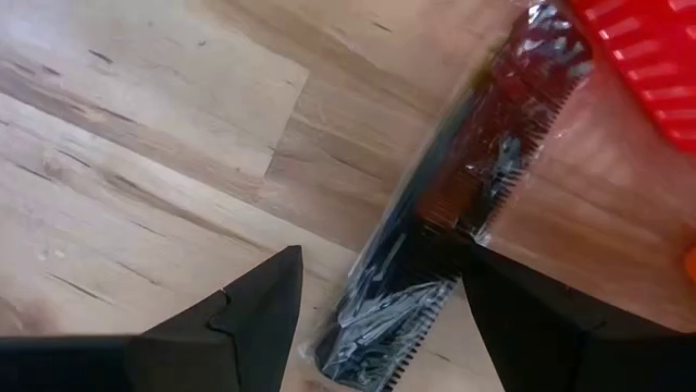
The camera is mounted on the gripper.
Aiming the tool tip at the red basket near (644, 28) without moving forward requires 6.0 centimeters right and 6.4 centimeters up.
